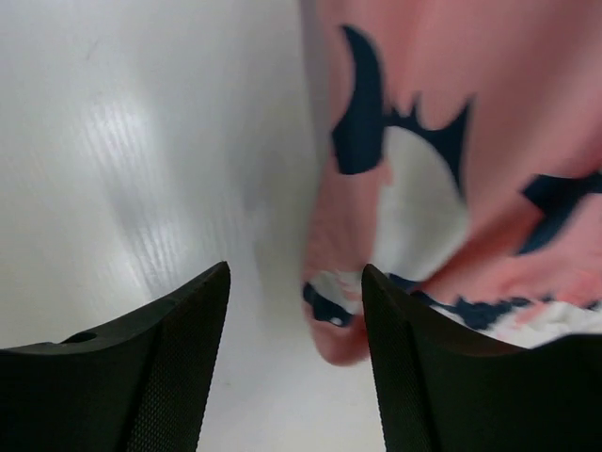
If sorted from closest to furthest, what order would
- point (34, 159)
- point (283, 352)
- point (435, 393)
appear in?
1. point (435, 393)
2. point (34, 159)
3. point (283, 352)

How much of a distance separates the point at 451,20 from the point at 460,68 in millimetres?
16

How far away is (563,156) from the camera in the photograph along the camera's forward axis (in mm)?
134

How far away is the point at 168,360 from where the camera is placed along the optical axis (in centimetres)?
8.5

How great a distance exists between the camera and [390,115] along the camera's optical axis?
0.420ft

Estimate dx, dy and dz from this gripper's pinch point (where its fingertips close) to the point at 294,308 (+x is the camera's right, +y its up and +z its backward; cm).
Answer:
(-0.1, -2.5, -4.8)

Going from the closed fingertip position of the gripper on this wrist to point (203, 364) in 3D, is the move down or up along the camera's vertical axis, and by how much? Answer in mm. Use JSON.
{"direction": "down", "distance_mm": 24}

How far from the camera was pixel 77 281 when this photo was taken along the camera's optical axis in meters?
0.171

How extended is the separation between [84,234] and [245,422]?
0.561ft

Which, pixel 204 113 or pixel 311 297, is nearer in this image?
pixel 204 113

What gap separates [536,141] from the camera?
13.2 centimetres

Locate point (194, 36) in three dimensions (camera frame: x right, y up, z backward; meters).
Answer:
(-0.038, 0.064, -0.123)

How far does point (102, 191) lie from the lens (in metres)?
0.149

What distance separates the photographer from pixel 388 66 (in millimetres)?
116

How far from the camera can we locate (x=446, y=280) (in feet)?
0.545

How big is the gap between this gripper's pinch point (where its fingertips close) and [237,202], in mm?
39

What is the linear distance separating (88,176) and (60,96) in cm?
3.1

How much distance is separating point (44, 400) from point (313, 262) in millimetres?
119

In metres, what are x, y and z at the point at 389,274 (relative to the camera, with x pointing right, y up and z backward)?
(0.038, -0.022, -0.166)

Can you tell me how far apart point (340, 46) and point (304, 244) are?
0.294ft

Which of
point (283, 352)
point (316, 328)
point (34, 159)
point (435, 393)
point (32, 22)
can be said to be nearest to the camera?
point (435, 393)

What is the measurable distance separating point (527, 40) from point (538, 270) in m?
0.098

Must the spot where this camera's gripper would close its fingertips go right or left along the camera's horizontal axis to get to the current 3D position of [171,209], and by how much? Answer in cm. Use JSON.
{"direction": "left", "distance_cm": 5.2}

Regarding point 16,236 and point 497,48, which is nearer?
point 497,48

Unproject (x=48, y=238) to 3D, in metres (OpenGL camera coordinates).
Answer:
(-0.112, -0.006, -0.157)

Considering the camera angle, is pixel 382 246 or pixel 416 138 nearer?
pixel 416 138

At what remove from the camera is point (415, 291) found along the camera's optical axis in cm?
17.0
